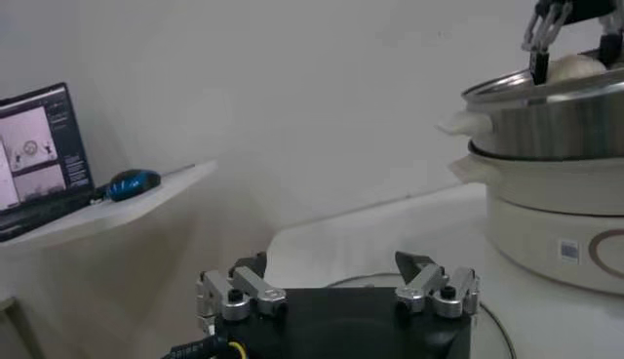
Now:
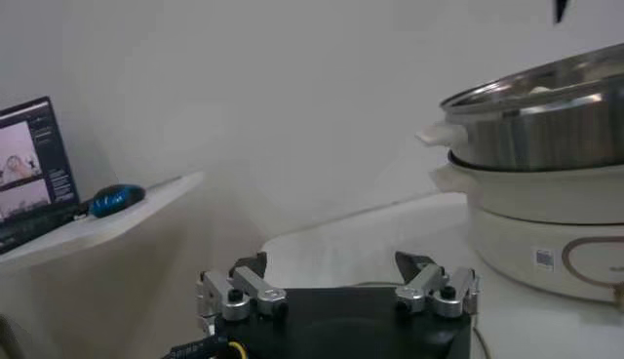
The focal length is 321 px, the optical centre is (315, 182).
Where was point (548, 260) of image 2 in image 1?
[573, 253]
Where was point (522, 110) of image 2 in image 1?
[548, 98]
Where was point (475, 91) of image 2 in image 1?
[499, 81]
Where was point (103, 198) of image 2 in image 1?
[120, 182]
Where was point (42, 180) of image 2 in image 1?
[58, 166]
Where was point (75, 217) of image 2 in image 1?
[91, 201]
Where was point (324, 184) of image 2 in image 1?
[336, 176]
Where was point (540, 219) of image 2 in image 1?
[566, 210]
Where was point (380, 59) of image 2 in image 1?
[397, 50]
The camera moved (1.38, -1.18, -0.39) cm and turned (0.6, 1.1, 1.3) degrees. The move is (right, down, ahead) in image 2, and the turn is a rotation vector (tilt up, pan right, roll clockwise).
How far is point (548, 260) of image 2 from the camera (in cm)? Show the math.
In image 1: (573, 253)
Lens distortion: small
Without the rotation = (573, 253) rotated by (-0.6, -1.1, -1.3) degrees = (565, 250)
Disparity in x = 565 - 548 = 17 px
Pixels from centre = 565 - 315 = 250 px
Depth = (focal length * move right - pixels from centre * move ahead) / disparity = (321 * 1.38 - 250 * (-0.39)) / 17 = (442.98 - (-97.5)) / 17 = 540.48 / 17 = 31.8 cm
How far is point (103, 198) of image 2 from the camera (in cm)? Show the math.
In image 1: (120, 182)
Lens distortion: small
Without the rotation = (120, 182) rotated by (-0.6, -1.1, -1.3) degrees = (112, 190)
Disparity in x = 112 - 103 = 9 px, too small to triangulate
Depth by eye ≈ 46.7 cm
